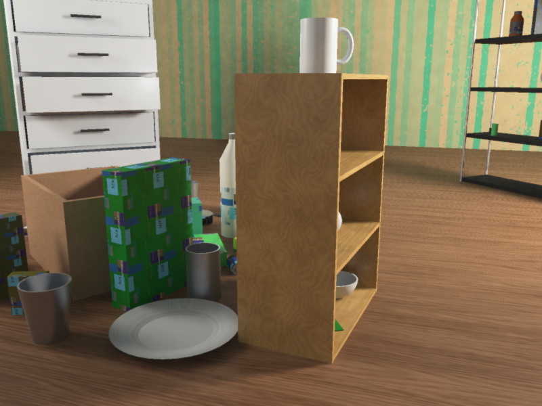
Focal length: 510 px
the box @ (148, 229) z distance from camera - 105.2 centimetres
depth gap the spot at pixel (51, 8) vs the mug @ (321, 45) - 117.9 centimetres
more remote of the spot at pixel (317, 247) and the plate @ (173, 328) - The plate @ (173, 328)
